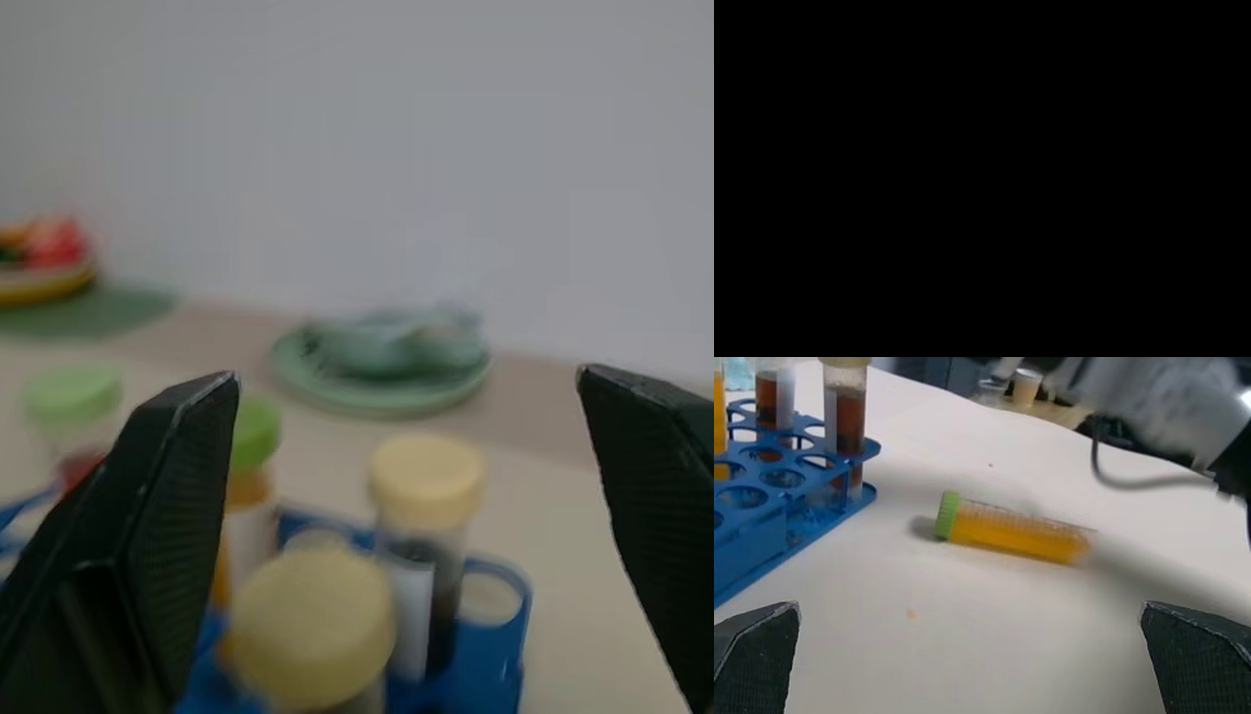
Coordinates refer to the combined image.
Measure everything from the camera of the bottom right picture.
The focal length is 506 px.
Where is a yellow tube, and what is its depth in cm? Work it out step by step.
Location: (1013, 532)
Edge pixels: (938, 513), (1084, 554)
Size in pixels = √((1084 - 938)² + (554 - 513)²) = 152 px
Physical size ≈ 11.0 cm
Distance from the camera = focal length × physical size / size in pixels = 506 × 11.0 / 152 = 36.6 cm
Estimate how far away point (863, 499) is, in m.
0.39
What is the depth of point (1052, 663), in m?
0.28
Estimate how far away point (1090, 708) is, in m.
0.25
